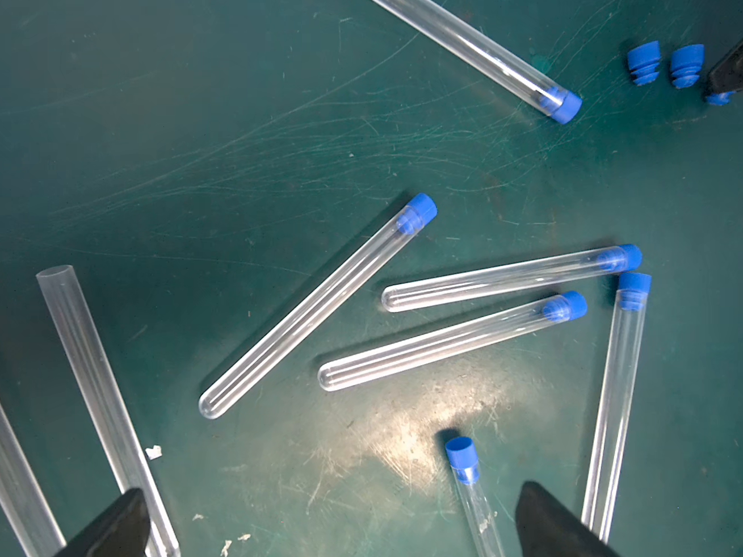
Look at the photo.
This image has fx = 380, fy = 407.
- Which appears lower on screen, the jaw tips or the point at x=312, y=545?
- the point at x=312, y=545
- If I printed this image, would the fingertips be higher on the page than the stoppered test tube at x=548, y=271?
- no
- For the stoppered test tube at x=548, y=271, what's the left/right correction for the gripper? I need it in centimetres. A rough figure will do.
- right by 13 cm
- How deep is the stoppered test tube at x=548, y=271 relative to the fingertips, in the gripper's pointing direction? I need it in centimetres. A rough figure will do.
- 14 cm
